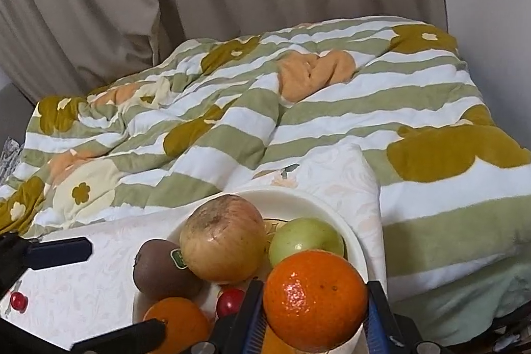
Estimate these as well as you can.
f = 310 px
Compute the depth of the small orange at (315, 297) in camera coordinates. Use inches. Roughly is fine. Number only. 4
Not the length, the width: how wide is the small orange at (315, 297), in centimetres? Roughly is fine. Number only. 4
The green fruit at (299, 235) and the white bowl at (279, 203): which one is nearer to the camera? green fruit
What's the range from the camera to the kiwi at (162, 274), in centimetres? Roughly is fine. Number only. 23
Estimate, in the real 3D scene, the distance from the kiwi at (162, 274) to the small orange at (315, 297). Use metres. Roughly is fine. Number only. 0.18
